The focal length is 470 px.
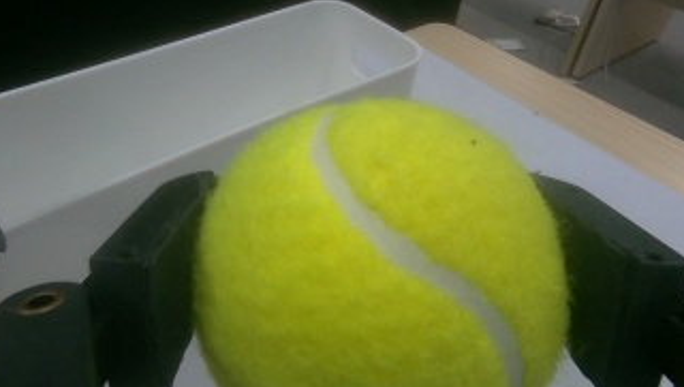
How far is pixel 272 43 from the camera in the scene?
11.71 inches

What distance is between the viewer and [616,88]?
1.666 m

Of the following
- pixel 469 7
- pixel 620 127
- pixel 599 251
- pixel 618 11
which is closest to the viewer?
pixel 599 251

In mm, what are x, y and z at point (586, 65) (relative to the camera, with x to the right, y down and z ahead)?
(886, -466, 1686)

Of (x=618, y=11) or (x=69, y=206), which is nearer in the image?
(x=69, y=206)

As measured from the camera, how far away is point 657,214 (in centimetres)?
31.2

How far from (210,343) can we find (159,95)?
0.742ft

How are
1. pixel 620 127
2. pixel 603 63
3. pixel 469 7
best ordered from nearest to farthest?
pixel 620 127 < pixel 603 63 < pixel 469 7

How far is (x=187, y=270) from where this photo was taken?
0.253 ft

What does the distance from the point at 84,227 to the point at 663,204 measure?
1.138 feet

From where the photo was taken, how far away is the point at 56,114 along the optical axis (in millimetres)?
237

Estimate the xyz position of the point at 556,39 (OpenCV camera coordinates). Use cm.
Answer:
(88.0, -63.2, 190.0)

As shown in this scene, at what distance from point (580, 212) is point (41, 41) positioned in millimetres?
1171

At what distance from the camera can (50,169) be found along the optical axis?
0.251 m

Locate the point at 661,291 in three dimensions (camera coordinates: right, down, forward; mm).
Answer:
(46, 14, 69)

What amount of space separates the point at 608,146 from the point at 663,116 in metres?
1.459

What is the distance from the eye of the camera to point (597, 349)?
0.076 meters

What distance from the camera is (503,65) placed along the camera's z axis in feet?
1.586

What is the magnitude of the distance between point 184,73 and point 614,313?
255 millimetres

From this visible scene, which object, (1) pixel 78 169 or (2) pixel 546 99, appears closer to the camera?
(1) pixel 78 169

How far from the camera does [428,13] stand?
1.422m

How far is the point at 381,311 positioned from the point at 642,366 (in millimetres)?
46

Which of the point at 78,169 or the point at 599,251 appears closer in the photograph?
the point at 599,251
